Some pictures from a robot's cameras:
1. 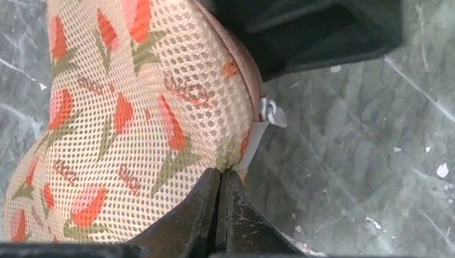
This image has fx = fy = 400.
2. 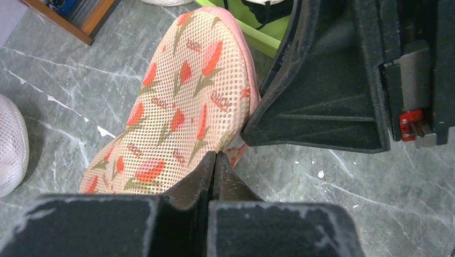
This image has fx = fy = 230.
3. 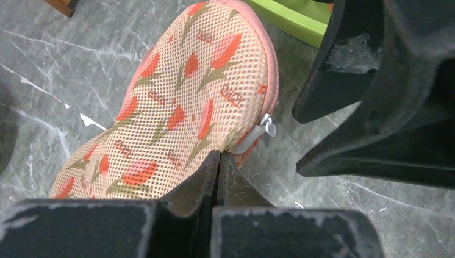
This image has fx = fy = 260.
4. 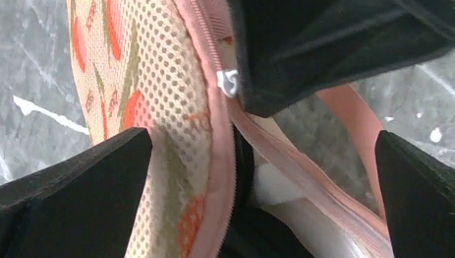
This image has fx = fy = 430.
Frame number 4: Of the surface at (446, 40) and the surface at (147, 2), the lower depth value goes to the surface at (446, 40).
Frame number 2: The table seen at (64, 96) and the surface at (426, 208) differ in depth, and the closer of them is the surface at (426, 208).
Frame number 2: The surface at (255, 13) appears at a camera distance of 0.292m.
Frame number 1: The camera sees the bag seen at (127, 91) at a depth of 0.194m.
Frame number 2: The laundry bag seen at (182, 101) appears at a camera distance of 0.206m.
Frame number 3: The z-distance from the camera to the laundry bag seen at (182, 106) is 0.202m.
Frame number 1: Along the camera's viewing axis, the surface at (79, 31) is 0.197m out.
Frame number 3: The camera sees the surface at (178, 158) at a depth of 0.190m.
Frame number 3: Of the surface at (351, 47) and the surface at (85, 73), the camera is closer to the surface at (351, 47).
